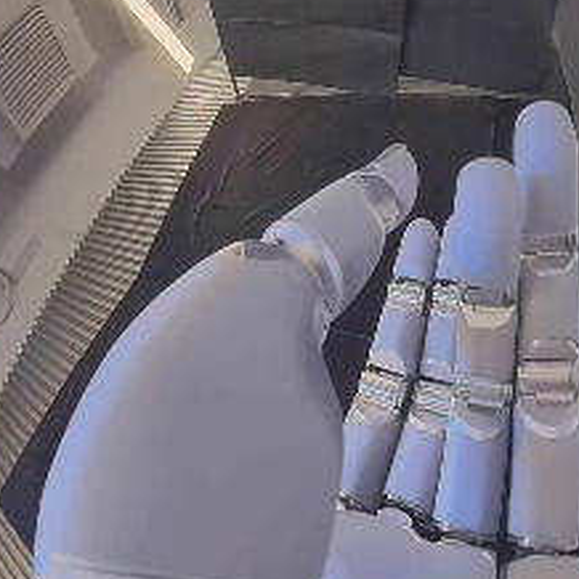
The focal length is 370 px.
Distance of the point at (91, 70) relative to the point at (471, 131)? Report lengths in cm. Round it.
Roughly 198cm.
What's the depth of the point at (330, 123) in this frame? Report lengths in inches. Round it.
Roughly 45in.
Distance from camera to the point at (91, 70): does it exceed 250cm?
No.
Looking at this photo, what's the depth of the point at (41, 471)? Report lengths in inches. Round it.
Roughly 34in.
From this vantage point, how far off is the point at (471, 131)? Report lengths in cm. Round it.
Roughly 95cm.
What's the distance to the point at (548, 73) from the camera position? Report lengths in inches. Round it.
Roughly 33in.
